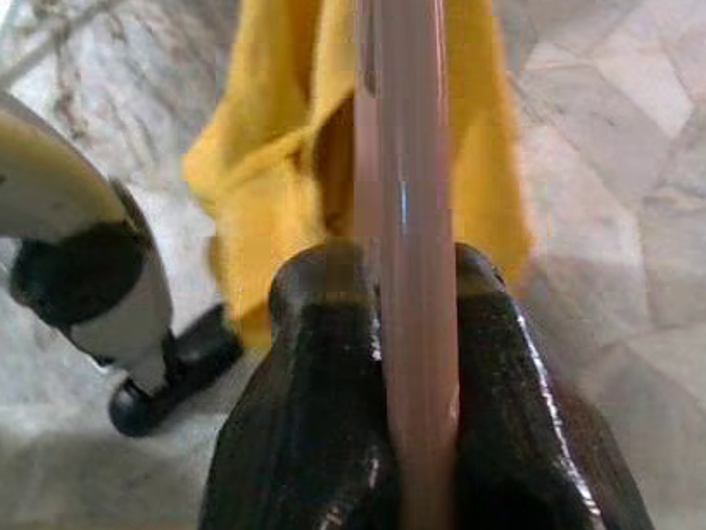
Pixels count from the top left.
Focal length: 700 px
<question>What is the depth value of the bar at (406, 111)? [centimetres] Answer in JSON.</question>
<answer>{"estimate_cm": 6.1}</answer>
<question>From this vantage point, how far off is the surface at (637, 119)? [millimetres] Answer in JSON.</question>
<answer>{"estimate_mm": 951}</answer>
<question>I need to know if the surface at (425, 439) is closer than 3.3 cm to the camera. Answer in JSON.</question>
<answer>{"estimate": false}</answer>
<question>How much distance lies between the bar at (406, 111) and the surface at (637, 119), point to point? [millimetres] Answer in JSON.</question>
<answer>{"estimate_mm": 990}</answer>
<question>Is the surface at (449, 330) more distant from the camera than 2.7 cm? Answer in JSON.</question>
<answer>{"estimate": true}</answer>
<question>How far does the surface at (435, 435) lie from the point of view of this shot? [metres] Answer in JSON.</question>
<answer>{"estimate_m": 0.060}</answer>
